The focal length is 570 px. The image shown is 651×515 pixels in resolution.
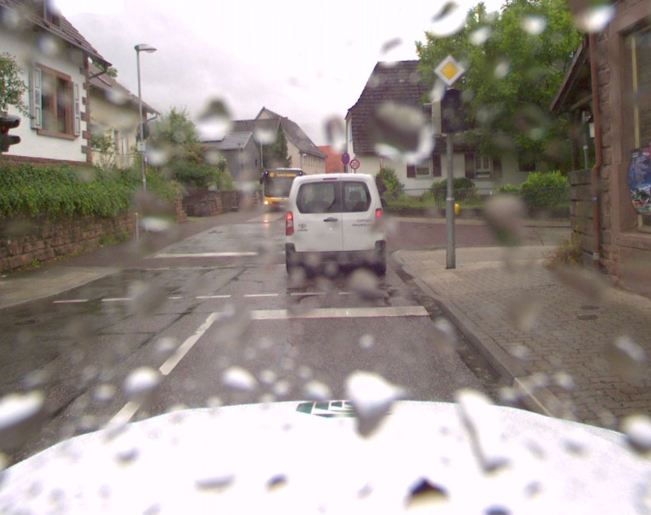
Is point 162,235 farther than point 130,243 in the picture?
Yes

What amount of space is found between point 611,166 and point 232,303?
205 inches

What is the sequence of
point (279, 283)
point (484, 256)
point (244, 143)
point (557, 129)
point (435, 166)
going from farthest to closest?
point (244, 143)
point (435, 166)
point (557, 129)
point (484, 256)
point (279, 283)

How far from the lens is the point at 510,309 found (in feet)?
21.1

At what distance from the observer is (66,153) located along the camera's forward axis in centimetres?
1834

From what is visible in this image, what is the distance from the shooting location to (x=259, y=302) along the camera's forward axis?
791cm

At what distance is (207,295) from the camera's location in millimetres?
8602

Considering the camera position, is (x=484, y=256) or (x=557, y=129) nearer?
(x=484, y=256)

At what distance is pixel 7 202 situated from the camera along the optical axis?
1151 centimetres

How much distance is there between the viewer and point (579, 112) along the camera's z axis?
880 cm

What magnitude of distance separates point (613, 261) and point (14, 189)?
440 inches

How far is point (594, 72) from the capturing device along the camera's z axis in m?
7.11

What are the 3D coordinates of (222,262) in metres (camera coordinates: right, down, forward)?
(-2.24, 0.06, 12.62)

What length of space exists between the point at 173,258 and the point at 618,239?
9.76 meters

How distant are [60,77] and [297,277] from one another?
1290 centimetres

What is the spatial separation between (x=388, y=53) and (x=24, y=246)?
8469 mm

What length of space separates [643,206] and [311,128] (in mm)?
5265

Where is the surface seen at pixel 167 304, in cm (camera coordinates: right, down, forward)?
(-215, 59, 794)

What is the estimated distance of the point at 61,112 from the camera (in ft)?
60.7

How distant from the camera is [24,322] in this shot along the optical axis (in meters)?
12.0

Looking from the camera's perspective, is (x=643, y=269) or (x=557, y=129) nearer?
(x=643, y=269)

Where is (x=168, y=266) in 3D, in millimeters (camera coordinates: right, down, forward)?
(-3351, 145, 12371)

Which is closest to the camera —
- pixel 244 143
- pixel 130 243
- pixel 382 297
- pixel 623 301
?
pixel 623 301
